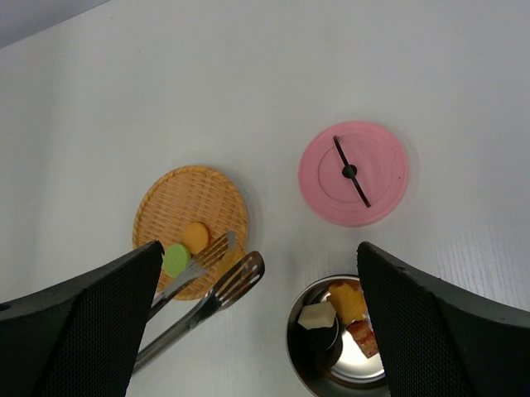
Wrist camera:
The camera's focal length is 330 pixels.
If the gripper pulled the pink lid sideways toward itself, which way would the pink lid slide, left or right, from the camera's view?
left
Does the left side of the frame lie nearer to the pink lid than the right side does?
no
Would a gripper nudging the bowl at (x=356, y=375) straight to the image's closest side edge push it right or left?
right
